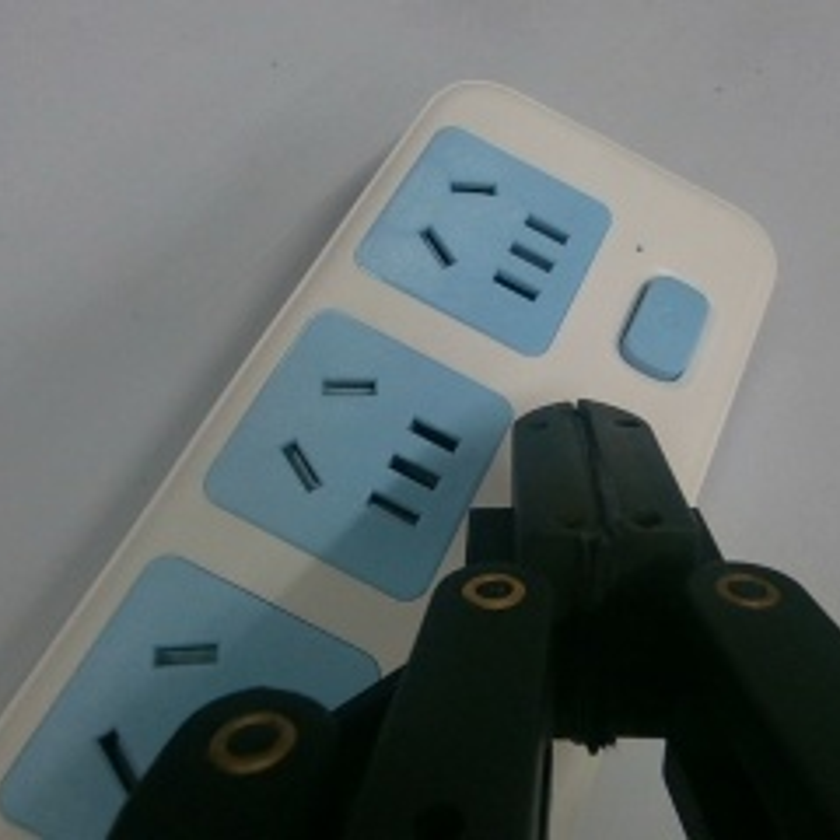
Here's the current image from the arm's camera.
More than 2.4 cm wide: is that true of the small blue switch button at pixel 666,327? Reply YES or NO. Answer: NO.
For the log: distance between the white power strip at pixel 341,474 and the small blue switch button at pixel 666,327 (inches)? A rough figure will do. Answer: 2
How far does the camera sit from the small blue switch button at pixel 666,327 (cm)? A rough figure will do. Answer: 13
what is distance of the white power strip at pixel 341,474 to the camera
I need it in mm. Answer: 108
